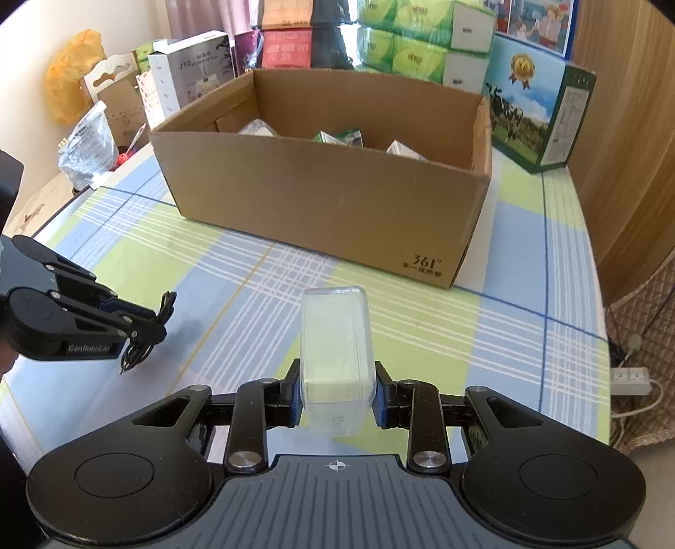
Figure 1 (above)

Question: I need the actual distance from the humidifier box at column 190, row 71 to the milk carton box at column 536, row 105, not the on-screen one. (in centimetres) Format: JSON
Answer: {"answer_cm": 59.8}

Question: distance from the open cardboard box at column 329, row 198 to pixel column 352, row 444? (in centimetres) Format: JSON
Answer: {"answer_cm": 19.6}

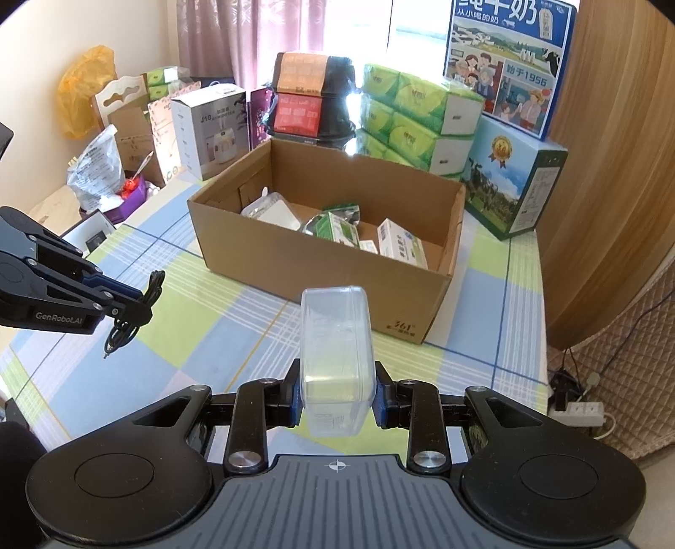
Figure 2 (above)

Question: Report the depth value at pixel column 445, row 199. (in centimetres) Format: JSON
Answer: {"answer_cm": 45.8}

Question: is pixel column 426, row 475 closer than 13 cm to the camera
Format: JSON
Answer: {"answer": true}

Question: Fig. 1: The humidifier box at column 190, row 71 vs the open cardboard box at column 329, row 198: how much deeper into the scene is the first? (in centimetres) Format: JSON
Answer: {"answer_cm": 18.0}

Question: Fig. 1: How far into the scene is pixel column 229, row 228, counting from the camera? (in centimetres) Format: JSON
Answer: {"answer_cm": 34.9}

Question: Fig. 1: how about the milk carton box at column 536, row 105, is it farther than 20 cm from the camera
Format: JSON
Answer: {"answer": true}

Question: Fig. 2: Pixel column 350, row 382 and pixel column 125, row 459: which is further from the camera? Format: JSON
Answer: {"answer": "pixel column 350, row 382"}

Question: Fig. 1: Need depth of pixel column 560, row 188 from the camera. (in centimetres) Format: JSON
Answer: {"answer_cm": 40.2}

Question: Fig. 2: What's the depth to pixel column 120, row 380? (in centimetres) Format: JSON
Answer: {"answer_cm": 32.8}

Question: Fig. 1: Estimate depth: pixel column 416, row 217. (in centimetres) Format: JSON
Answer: {"answer_cm": 23.8}

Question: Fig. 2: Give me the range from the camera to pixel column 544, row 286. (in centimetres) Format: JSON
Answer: {"answer_cm": 77.5}

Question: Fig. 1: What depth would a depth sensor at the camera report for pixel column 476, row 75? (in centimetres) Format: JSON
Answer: {"answer_cm": 36.6}

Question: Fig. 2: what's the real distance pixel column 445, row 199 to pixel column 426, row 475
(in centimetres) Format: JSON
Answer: {"answer_cm": 46.8}

